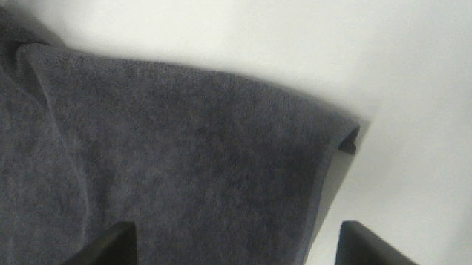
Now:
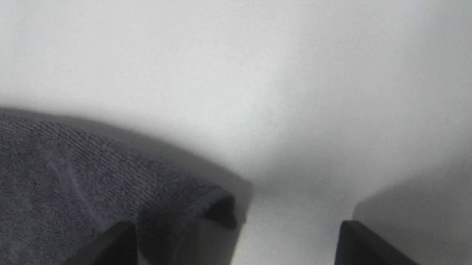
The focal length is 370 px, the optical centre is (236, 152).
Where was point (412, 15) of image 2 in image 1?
out of view
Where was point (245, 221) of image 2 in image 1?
[356, 143]
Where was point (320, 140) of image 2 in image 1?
[419, 88]
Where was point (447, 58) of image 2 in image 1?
out of view
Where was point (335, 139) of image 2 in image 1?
[430, 88]
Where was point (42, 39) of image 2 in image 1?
[219, 11]
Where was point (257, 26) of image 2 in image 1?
[387, 13]
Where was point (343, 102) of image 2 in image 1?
[438, 64]
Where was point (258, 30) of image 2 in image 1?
[387, 16]
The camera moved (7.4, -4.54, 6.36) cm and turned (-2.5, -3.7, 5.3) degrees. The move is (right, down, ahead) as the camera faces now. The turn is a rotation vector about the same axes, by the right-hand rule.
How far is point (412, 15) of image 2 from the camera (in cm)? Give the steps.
Same point in image 1: out of view, so can't triangulate
Estimated depth: about 10.0 cm
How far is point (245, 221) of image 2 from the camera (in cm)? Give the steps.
Same point in image 1: (356, 143)
Lens distortion: small
With the camera's turn undone = (356, 143) rotated by (2.5, 3.7, -5.3) degrees = (381, 114)
Shift in x = 381 - 245 = 136 px
Pixels from centre = 381 - 236 = 145 px
Depth = (focal length * move right - pixels from centre * move ahead) / shift = (370 * 7.4 - 145 * 6.36) / 136 = (2738 - 922.2) / 136 = 1815.8 / 136 = 13.4 cm
